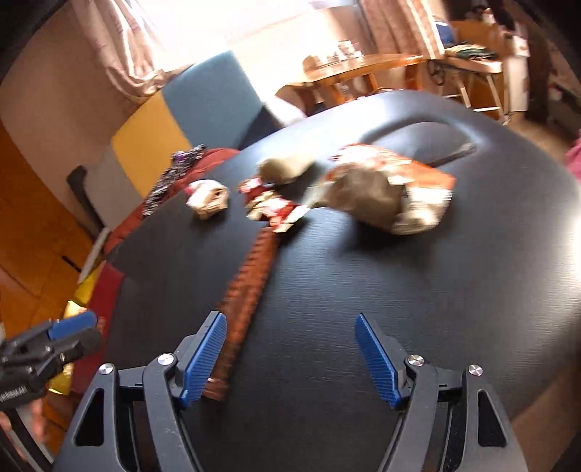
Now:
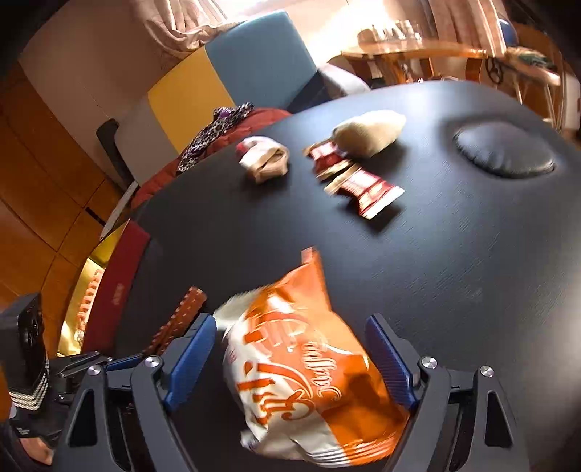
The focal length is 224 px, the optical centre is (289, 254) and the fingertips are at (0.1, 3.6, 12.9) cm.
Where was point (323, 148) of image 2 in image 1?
[251, 182]
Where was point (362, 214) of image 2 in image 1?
[274, 231]
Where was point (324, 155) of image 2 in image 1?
[253, 188]
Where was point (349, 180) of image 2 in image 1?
[266, 206]
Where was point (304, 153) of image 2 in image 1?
[237, 189]
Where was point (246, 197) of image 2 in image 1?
[196, 232]
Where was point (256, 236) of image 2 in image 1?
[204, 262]
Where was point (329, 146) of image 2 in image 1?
[257, 180]
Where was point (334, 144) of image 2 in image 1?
[261, 178]
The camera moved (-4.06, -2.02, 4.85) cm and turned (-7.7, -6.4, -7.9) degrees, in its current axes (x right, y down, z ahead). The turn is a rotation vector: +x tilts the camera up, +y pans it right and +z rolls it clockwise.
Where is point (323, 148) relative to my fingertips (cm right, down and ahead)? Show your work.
Same point in image 1: (251, 182)
Lens distortion: too large to triangulate
Estimated depth ≈ 23.1 cm
Right of the camera ≈ 3.8 cm
Down from the camera ≈ -12.1 cm
Offset = (right, down, depth) − fingertips = (3.8, -12.1, 23.1) − (0.1, 3.6, 12.9) = (3.7, -15.7, 10.2) cm
Between the fingers? no
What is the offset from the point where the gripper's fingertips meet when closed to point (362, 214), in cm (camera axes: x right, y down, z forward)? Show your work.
Same point in image 1: (274, 231)
Lens distortion: small
With the camera's turn undone = (274, 231) rotated by (7.7, 6.4, 7.9) degrees = (304, 200)
Parallax in x = 304 − 362 = -58 px
Pixels from centre = 304 − 289 = 15 px
Depth = (focal length × move right − pixels from centre × move ahead) / parallax = (224 × (-4.06) − 15 × 4.85) / (-58) = (-909.44 − 72.75) / (-58) = -982.19 / (-58) = 16.9 cm
Right of the camera ≈ 5.7 cm
Down from the camera ≈ -3.2 cm
Offset = (right, down, depth) − fingertips = (5.7, -3.2, 16.9) − (0.1, 3.6, 12.9) = (5.6, -6.8, 4.0) cm
Between the fingers? no
